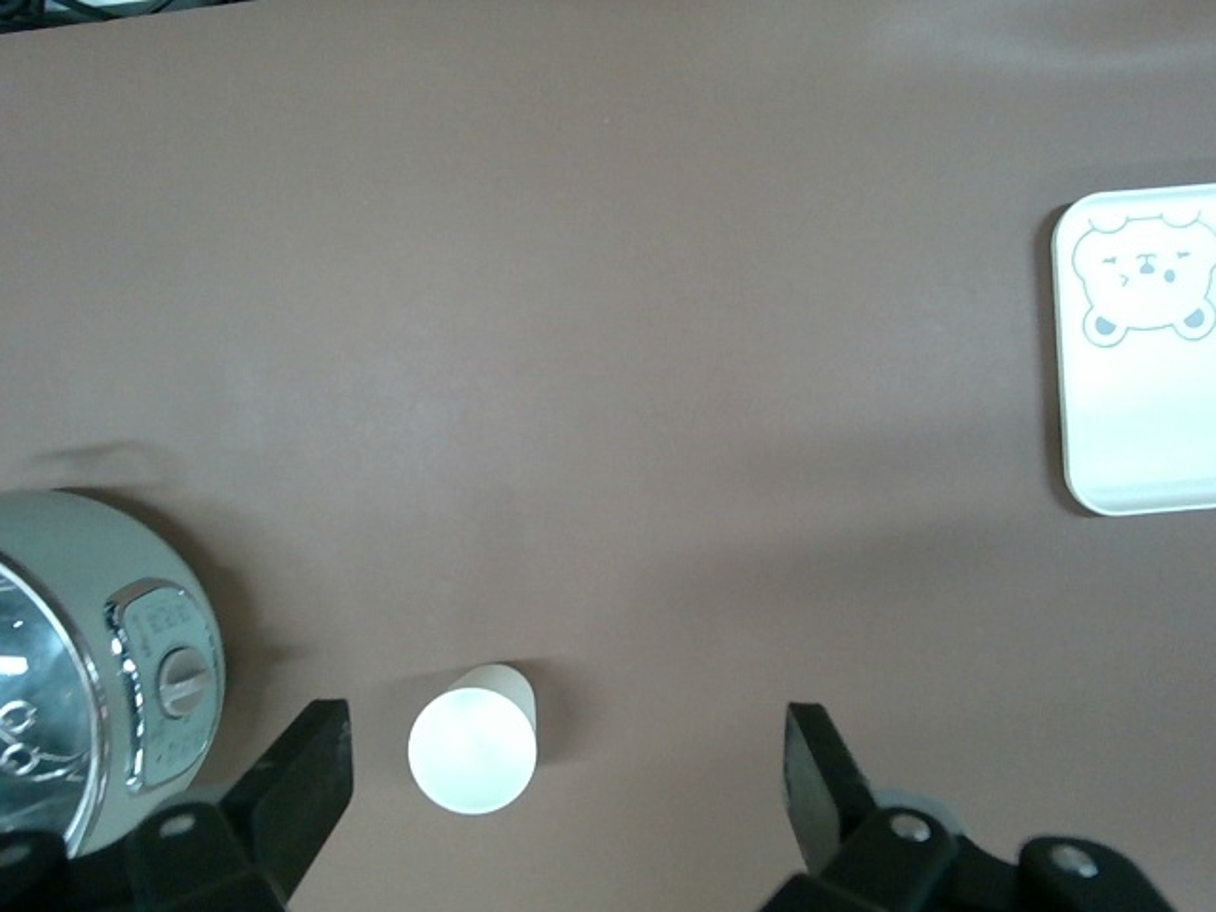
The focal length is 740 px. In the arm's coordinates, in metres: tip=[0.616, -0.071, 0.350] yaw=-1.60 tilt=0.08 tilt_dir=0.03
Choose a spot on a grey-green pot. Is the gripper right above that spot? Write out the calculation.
Grey-green pot: pixel (95, 665)
Going straight down, the gripper lands at: (603, 551)
Error right in the image ≈ -0.267 m
Error up in the image ≈ -0.041 m
Image right, in the arm's axes = (cos(yaw), sin(yaw)) = (cos(-1.60), sin(-1.60)) = (-0.029, -1.000)
Image up, in the arm's axes = (-sin(yaw), cos(yaw)) = (1.000, -0.029)
Move = error right × image right + error up × image up = -0.267 × (-0.029, -1.000) + (-0.041) × (1.000, -0.029) = (-0.033, 0.268) m
Goal = tip + move = (0.616, -0.071) + (-0.033, 0.268) = (0.583, 0.197) m
Distance to move = √((-0.033)² + 0.268²) = 0.270 m
Lined up (within 0.02 m)? 0.270 ≥ 0.02, so no
